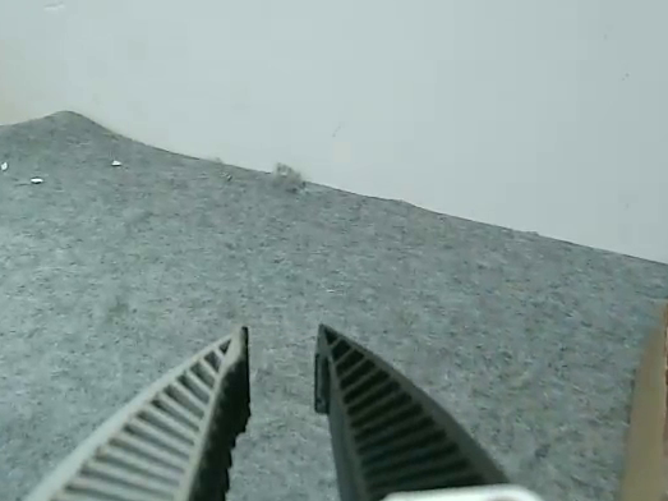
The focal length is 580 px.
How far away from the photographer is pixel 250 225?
39.0 cm

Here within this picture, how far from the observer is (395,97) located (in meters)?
0.419

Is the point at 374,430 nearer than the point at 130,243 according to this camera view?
Yes

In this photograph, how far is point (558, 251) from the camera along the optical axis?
1.342 feet

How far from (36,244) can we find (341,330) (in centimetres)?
19.6

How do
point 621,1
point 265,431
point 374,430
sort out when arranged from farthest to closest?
1. point 621,1
2. point 265,431
3. point 374,430

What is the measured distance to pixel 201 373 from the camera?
115 millimetres

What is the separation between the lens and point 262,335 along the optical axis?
30.7 centimetres

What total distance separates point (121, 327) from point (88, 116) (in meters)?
0.268

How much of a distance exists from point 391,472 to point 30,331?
26.7 centimetres

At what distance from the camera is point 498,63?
392 mm

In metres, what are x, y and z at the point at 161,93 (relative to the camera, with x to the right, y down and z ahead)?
(-0.141, -0.128, 0.465)

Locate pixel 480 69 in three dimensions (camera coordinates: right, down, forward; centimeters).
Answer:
(10.0, -12.3, 39.6)

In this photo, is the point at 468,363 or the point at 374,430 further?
the point at 468,363

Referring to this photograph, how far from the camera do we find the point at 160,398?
106 mm

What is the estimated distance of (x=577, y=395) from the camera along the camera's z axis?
0.296 m

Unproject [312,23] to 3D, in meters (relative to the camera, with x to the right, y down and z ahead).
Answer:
(-0.016, -0.161, 0.409)

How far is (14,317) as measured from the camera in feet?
0.981

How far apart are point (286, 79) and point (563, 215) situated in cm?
22.7

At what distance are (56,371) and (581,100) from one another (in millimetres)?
357

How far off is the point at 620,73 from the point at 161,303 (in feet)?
1.047

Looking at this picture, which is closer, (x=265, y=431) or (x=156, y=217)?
(x=265, y=431)

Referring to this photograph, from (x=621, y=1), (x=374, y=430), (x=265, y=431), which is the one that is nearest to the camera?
(x=374, y=430)
